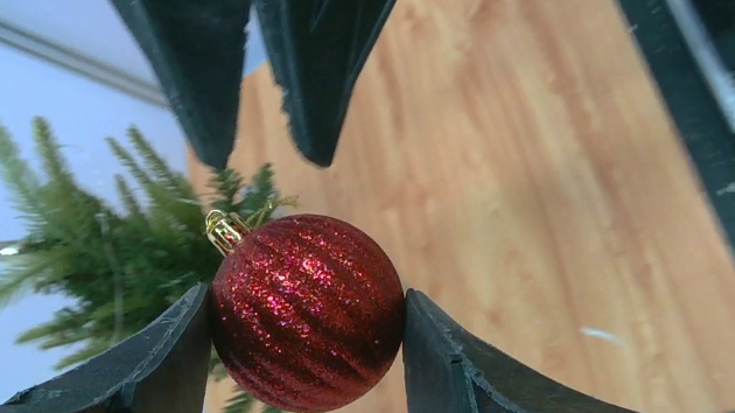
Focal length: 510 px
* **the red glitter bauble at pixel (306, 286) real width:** 5.1 cm
